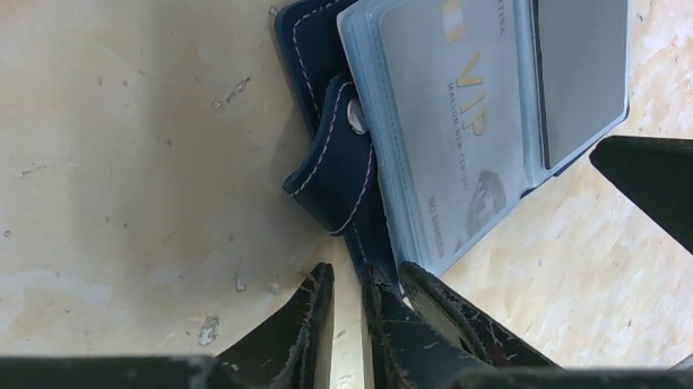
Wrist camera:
With respect to the fingers, the wallet is located on the right.
Along the gripper's pointing direction, the wallet lies ahead of the fingertips by 6 centimetres.
